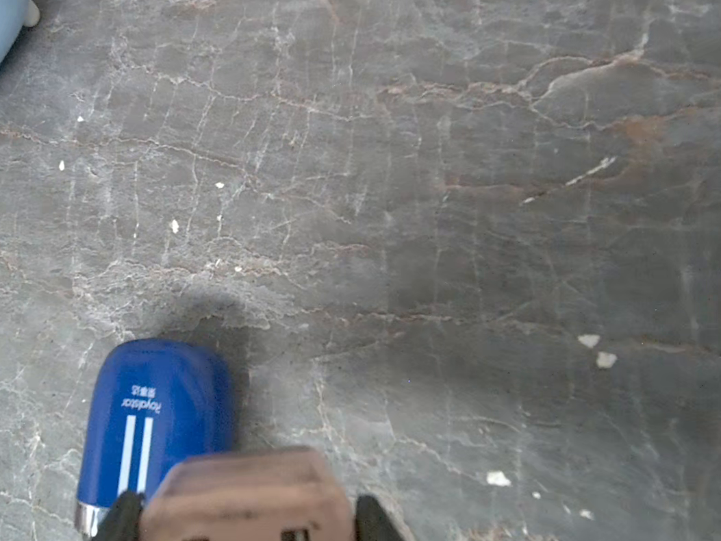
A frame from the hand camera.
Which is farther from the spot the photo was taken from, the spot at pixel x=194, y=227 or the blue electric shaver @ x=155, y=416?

The spot at pixel x=194, y=227

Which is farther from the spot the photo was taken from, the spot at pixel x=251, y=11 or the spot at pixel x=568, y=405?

The spot at pixel x=251, y=11

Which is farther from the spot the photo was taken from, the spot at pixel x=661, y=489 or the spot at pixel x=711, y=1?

The spot at pixel x=711, y=1

